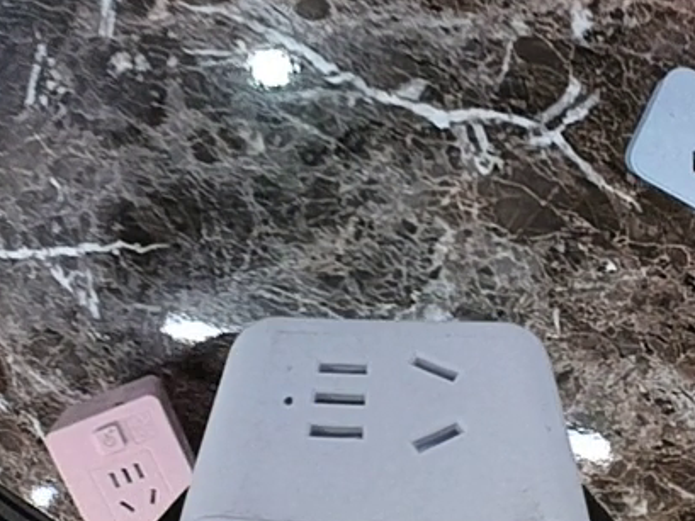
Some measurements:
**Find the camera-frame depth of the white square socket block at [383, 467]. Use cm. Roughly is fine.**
7

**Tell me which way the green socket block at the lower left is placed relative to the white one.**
The socket block at the lower left is pink, not green, and it sits to the left of the white one.

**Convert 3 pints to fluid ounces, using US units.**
Three US pints equal 48 US fluid ounces.

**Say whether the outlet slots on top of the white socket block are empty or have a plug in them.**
The slots on the white socket block are empty.

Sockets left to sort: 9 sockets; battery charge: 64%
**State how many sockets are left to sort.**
There are 9 sockets left to sort.

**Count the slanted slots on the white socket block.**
Two slanted slots

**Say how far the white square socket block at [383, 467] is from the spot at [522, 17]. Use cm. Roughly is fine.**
20

